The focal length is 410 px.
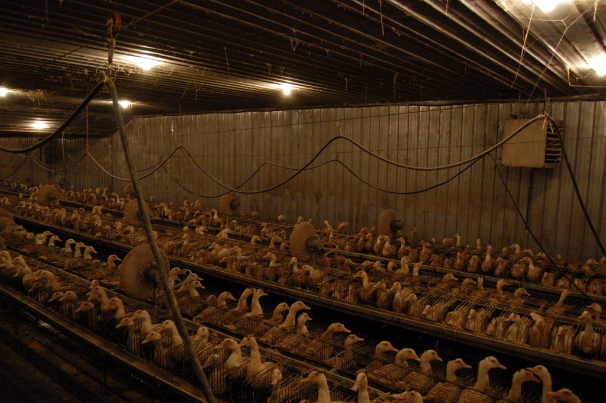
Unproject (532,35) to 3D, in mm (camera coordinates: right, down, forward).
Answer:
(2692, -1952, 4863)

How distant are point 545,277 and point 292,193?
813 cm

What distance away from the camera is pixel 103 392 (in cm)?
528

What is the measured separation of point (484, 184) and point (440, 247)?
2.03 metres

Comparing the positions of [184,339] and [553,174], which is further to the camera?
[553,174]

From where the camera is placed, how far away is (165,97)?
11906 millimetres

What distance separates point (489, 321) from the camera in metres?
5.87

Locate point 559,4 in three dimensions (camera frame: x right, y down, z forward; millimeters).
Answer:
(2347, -1803, 3791)

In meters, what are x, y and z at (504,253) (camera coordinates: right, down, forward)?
(4.19, 1.08, 8.62)

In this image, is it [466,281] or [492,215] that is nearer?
[466,281]

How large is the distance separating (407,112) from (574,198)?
4.37 metres

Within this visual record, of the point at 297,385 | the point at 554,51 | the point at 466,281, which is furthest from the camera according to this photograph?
the point at 466,281

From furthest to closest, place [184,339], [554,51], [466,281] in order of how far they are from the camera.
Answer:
[466,281]
[554,51]
[184,339]

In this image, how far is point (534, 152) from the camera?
8133 mm

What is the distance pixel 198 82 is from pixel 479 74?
5892 mm

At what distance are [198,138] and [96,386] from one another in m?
12.2

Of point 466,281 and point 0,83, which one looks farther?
point 0,83

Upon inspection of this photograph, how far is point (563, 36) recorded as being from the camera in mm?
4523

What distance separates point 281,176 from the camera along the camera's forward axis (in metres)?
14.1

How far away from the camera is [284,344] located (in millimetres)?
5223

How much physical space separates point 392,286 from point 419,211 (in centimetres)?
473

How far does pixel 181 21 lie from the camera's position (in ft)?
16.7

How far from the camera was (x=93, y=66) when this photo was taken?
7777 mm
